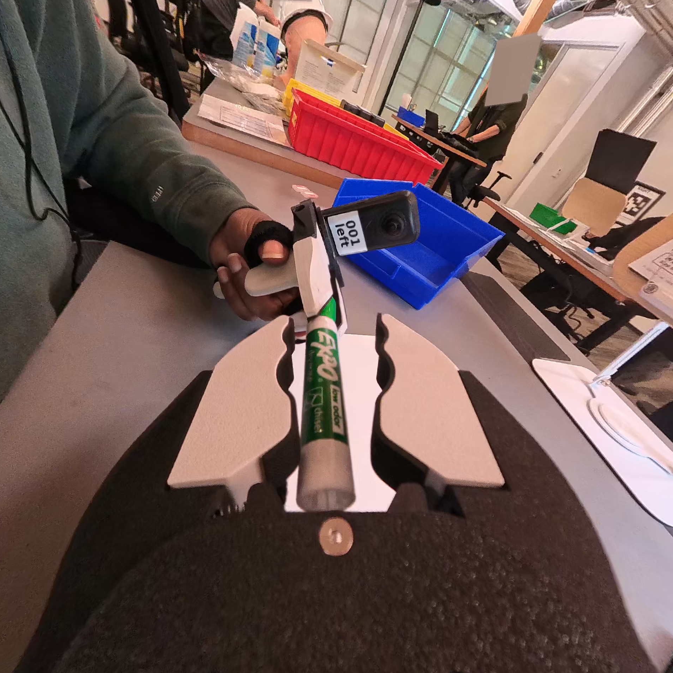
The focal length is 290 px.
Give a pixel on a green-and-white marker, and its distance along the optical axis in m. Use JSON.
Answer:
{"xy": [322, 393], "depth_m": 0.109}

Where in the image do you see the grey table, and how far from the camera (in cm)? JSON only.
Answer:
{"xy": [125, 364], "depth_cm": 21.2}

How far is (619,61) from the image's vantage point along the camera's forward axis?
11.337ft

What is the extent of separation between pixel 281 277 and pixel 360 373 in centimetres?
14.6

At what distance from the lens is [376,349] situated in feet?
0.43

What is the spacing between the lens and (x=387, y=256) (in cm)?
40.6

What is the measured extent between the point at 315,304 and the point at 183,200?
0.703 feet

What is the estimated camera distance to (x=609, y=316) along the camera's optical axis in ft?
5.47

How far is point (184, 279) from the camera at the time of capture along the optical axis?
298 mm

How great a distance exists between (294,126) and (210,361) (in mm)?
728

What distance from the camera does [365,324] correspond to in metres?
0.36

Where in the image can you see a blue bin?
(419, 261)

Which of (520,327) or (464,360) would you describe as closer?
(464,360)

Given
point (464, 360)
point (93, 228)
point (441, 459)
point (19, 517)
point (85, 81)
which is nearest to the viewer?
point (441, 459)

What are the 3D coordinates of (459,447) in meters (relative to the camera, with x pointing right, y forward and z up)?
(0.030, 0.069, -0.027)

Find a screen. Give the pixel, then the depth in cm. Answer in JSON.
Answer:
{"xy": [603, 419], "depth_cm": 38.5}

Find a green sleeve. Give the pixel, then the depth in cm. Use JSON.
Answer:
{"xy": [107, 125], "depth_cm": 28.3}

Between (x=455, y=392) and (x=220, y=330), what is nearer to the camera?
(x=455, y=392)

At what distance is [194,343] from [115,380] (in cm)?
6.2

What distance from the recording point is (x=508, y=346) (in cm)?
45.5

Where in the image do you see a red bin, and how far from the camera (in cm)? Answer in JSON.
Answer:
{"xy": [356, 144], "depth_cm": 73.2}

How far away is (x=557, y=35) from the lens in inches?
162.83

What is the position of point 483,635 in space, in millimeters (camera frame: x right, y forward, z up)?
(20, 39, -41)
